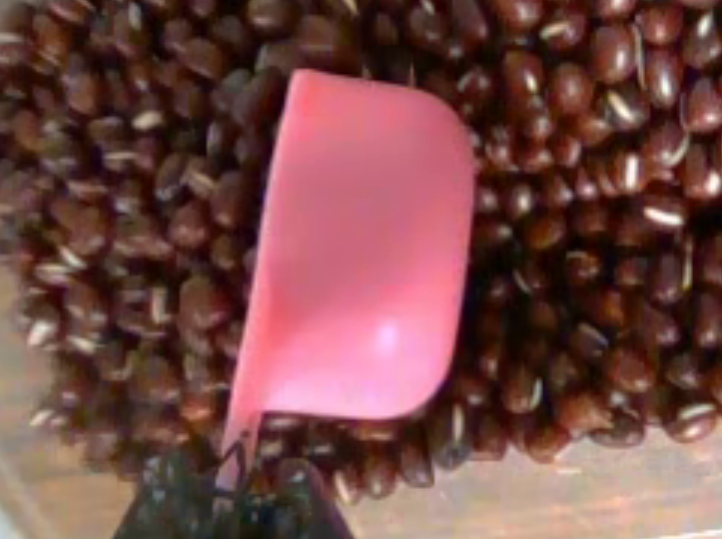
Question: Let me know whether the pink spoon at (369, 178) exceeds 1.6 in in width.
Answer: no

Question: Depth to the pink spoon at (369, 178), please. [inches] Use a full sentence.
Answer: The camera depth at the pink spoon at (369, 178) is 4.5 in.

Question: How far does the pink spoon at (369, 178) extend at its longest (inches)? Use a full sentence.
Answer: The maximum extent of the pink spoon at (369, 178) is roughly 1.6 in.

